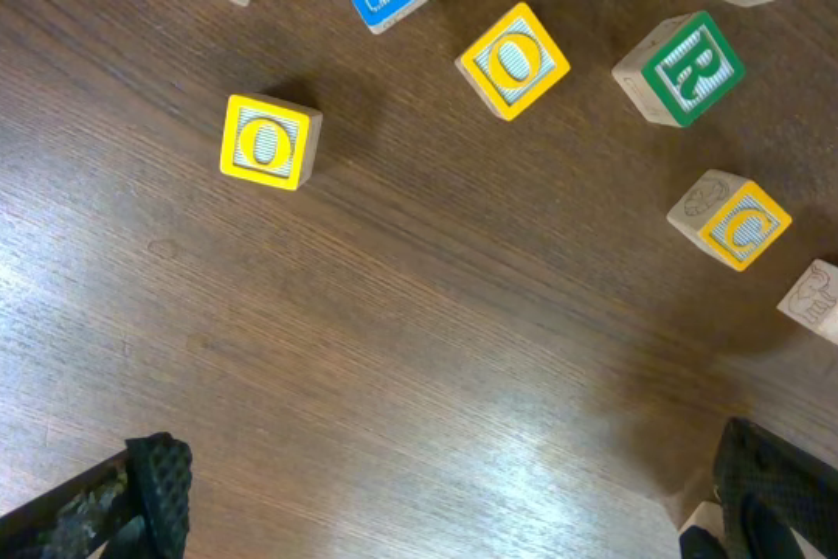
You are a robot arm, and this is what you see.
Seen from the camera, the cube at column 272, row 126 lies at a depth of 19 cm.
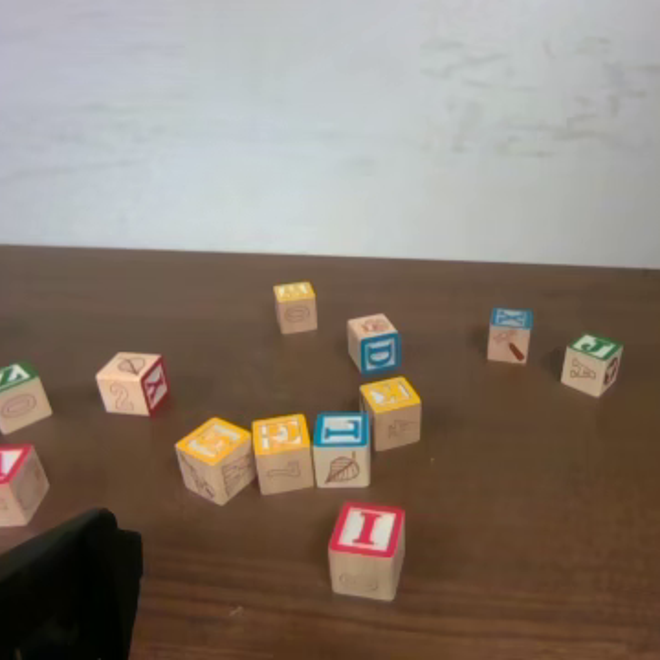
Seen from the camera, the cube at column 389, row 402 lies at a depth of 36 cm.
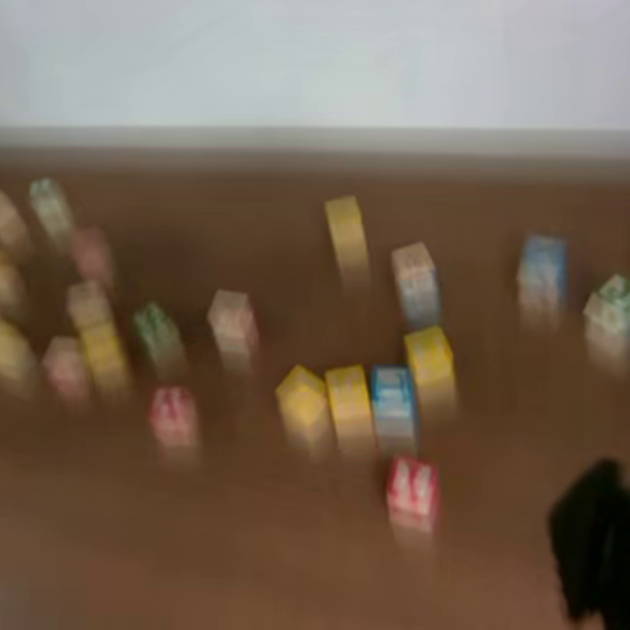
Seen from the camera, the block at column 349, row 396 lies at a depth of 45 cm.
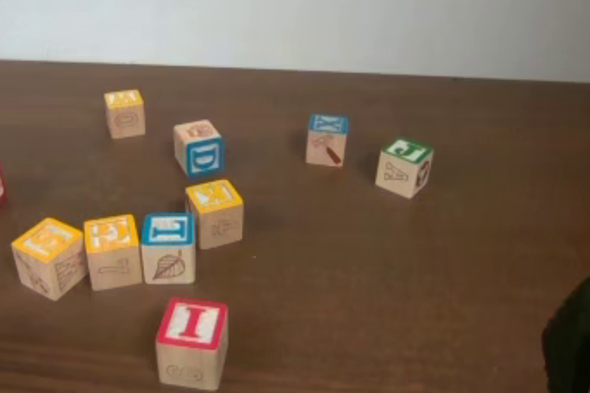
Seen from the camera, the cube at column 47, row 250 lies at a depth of 32 cm.
